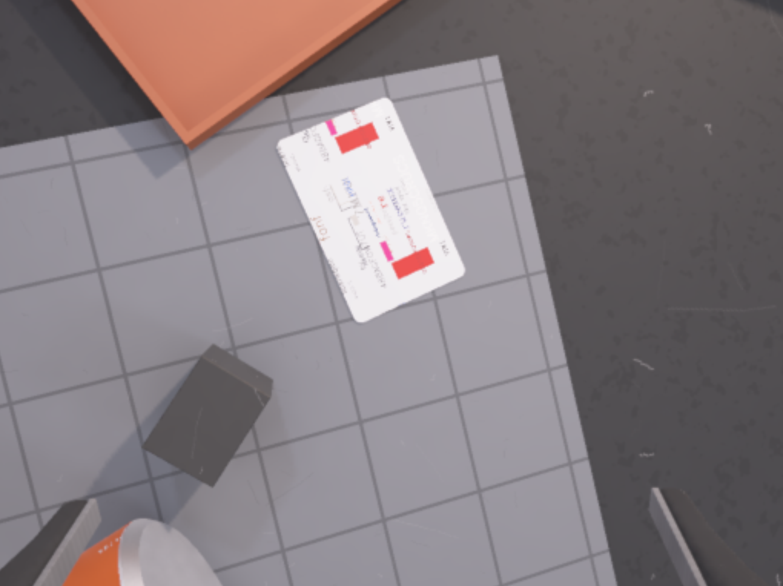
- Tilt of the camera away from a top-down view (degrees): 9
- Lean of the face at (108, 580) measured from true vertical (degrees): 33
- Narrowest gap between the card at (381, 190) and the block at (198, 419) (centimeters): 4.3
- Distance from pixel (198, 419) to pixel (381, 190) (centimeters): 12.1
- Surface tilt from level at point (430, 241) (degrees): 0
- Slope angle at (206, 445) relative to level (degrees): 0
